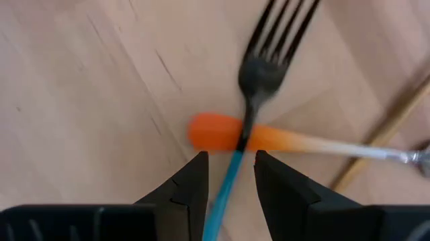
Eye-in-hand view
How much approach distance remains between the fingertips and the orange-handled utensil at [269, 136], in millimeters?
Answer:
15mm
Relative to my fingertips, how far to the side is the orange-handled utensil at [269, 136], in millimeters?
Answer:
20mm right
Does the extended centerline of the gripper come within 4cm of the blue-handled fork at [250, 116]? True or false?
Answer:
true
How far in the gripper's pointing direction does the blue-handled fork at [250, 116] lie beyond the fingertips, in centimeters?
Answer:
1.9cm
